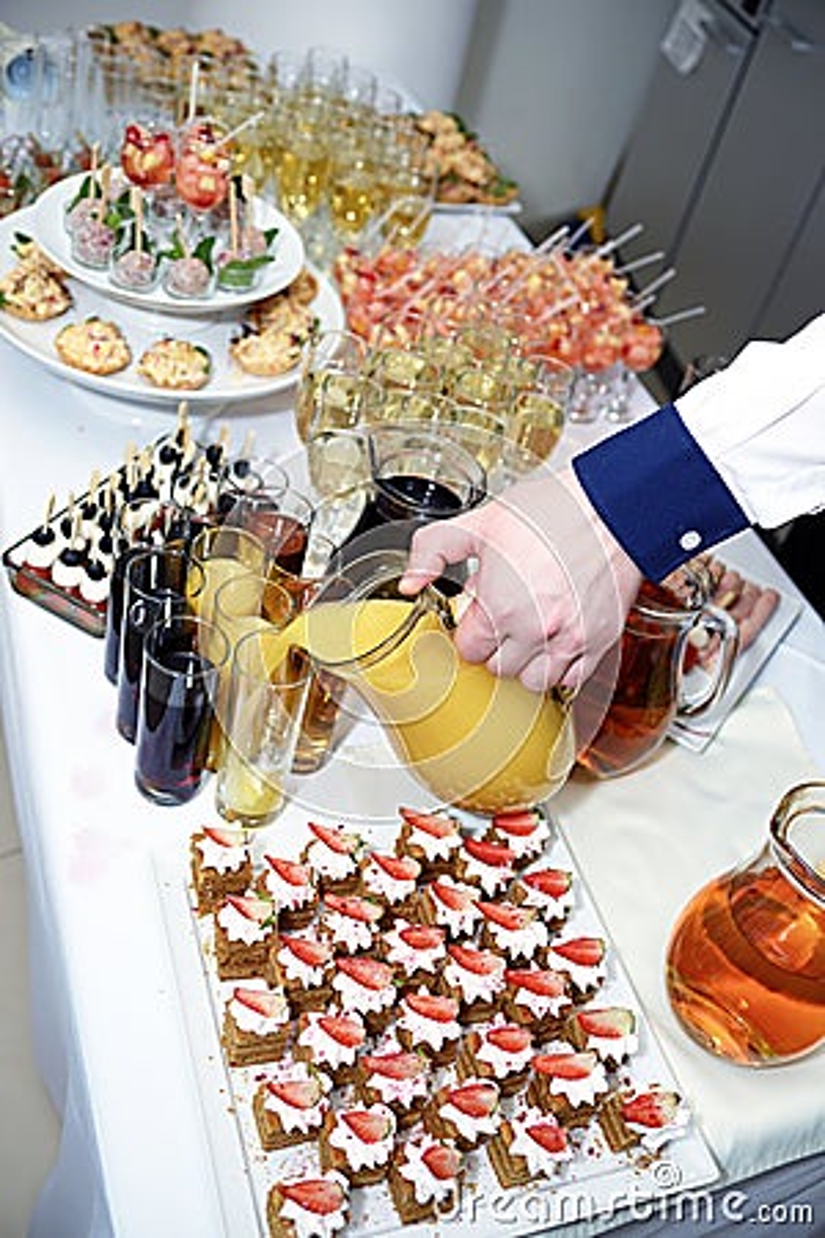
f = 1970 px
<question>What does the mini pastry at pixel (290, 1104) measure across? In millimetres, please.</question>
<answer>40 millimetres</answer>
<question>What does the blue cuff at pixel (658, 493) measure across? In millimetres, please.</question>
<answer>75 millimetres</answer>
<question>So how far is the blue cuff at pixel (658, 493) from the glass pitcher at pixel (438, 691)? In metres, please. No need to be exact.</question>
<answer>0.19 metres</answer>
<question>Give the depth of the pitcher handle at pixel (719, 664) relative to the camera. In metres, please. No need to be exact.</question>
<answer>1.37 metres</answer>
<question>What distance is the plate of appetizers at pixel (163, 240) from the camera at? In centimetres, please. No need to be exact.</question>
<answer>165 centimetres</answer>
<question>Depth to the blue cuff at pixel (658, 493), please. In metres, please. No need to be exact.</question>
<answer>1.22 metres</answer>
